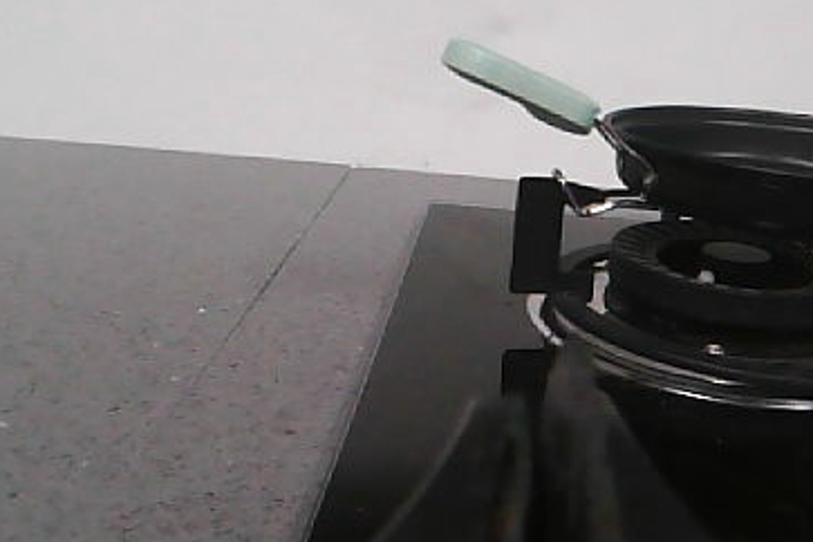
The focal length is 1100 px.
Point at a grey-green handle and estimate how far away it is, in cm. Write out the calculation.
Position in the image: (547, 97)
Edge pixels: (447, 49), (597, 124)
Span in pixels = √((597 - 447)² + (124 - 49)²) = 168 px
Actual span ≈ 6.3 cm
Depth = focal length × actual span / span in pixels = 1100 × 6.3 / 168 = 41.2 cm
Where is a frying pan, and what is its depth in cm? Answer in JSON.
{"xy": [782, 195], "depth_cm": 39.2}
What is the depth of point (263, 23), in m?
0.72
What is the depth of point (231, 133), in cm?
73.6
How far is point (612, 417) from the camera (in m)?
0.11
